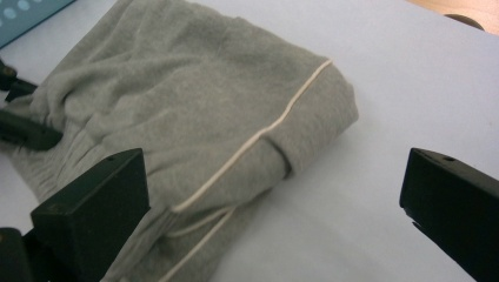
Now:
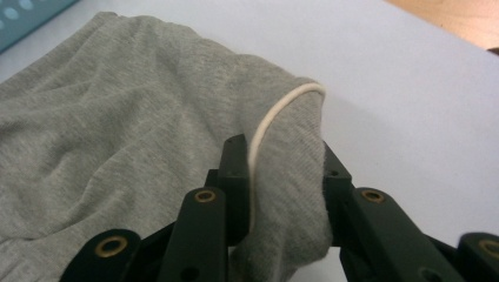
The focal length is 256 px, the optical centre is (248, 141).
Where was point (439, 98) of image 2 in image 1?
[399, 46]
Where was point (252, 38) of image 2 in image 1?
[247, 12]
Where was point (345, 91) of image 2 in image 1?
[326, 45]
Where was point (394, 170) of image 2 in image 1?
[369, 99]
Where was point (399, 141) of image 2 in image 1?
[371, 78]
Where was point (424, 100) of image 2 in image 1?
[388, 48]
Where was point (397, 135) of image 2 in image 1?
[369, 74]
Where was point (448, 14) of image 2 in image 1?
out of view
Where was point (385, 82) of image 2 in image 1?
[357, 38]
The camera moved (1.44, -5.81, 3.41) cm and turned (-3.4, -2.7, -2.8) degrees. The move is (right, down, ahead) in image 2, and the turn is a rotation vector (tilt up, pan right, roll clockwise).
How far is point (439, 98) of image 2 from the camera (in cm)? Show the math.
Match in image 1: (399, 46)
Lens distortion: small
With the camera's turn undone = (399, 46) rotated by (3.4, 2.7, 2.8) degrees = (425, 33)
Shift in y = 33 - 98 = -65 px
Pixels from centre = 33 - 141 = -108 px
Depth = (focal length · move down - pixels from centre · move ahead) / shift = (256 · (-5.81) - (-108) · 3.41) / (-65) = (-1487.36 - (-368.28)) / (-65) = -1119.08 / (-65) = 17.2 cm
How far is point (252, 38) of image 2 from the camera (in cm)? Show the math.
Match in image 1: (247, 12)
Lens distortion: small
With the camera's turn undone = (247, 12) rotated by (3.4, 2.7, 2.8) degrees = (266, -7)
Shift in y = -7 - 38 = -45 px
Pixels from centre = -7 - 141 = -148 px
Depth = (focal length · move down - pixels from centre · move ahead) / shift = (256 · (-5.81) - (-148) · 3.41) / (-45) = (-1487.36 - (-504.68)) / (-45) = -982.68 / (-45) = 21.8 cm
